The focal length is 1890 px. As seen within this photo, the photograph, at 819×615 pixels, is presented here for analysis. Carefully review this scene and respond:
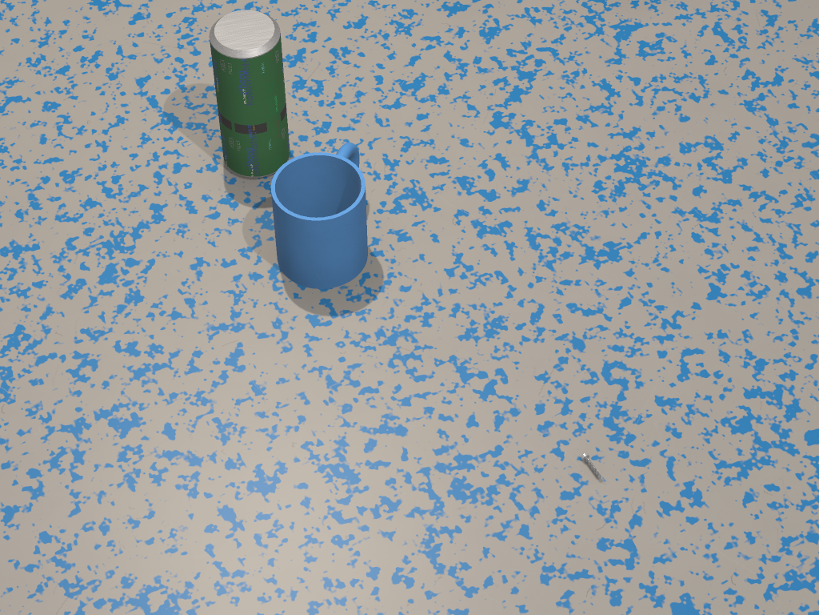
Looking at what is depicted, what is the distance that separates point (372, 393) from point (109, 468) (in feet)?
0.632

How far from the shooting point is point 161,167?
150.4cm

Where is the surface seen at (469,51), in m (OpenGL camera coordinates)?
(0.050, 0.215, -1.589)

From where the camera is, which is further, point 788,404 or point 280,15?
point 280,15

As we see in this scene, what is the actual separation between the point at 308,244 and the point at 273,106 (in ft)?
0.412

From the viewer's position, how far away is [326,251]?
1389 millimetres

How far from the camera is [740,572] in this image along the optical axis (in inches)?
49.48

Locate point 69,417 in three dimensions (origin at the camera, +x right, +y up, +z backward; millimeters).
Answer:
(-241, -78, -1344)

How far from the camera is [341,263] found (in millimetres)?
1404

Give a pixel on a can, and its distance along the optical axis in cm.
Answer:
[250,92], 142.1 cm

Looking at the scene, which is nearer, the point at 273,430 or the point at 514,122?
the point at 273,430

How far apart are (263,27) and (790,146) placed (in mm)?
434

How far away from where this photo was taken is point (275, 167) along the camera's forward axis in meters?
1.490

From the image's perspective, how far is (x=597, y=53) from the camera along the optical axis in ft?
5.205

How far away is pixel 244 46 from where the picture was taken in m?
1.397

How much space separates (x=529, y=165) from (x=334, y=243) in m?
0.202

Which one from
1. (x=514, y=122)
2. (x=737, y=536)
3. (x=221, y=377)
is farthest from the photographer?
(x=514, y=122)

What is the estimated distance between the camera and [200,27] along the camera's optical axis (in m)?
1.611
